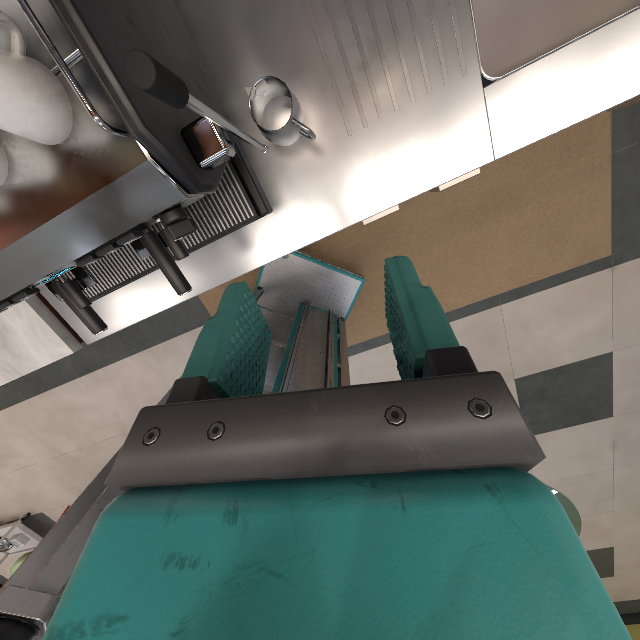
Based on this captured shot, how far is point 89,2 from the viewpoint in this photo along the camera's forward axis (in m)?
0.21

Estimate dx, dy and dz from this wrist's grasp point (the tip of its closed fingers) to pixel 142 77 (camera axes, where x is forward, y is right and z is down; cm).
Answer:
(1.8, -9.9, -12.6)

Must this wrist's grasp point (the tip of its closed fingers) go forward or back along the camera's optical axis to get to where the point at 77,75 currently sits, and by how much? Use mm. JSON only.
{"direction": "forward", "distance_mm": 92}

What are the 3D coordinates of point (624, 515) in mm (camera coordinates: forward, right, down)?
(2383, 2710, 1740)

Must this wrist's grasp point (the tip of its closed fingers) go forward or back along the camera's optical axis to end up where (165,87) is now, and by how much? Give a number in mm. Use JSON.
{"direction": "forward", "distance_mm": 28}

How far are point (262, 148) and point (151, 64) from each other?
0.26 meters

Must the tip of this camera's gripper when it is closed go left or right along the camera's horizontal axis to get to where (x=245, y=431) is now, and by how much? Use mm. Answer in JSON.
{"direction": "left", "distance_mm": 18}

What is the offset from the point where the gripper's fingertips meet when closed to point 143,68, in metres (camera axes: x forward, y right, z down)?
(0.016, -0.098, -0.129)

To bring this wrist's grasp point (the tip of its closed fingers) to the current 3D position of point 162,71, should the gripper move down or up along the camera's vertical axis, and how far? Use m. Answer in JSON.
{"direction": "up", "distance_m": 0.133}

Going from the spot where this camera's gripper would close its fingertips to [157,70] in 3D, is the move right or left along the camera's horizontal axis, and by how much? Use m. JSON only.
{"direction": "left", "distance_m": 0.091}

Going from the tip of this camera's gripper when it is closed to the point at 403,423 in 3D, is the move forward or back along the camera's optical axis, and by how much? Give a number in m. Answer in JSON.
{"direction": "back", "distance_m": 0.073}

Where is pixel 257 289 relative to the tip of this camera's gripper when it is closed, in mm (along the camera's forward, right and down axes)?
(1316, -338, -155)

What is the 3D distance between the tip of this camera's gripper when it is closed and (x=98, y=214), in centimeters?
29.4

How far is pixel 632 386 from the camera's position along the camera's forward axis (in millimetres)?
1815

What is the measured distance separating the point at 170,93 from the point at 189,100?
0.03 meters

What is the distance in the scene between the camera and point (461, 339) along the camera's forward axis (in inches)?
68.20

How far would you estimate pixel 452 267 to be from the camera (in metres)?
1.54

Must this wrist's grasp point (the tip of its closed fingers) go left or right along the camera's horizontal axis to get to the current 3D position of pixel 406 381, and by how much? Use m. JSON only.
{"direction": "right", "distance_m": 0.021}

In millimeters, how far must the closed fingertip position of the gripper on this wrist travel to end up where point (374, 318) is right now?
1603

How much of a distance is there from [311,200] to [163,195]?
33.9cm
